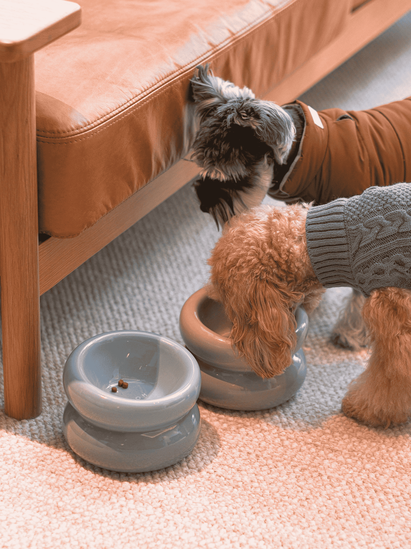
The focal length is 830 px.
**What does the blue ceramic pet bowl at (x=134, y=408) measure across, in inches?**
6.6

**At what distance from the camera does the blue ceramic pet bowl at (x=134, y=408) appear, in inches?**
36.1

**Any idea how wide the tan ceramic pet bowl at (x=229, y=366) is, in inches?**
6.7

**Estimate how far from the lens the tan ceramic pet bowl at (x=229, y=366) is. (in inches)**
41.2

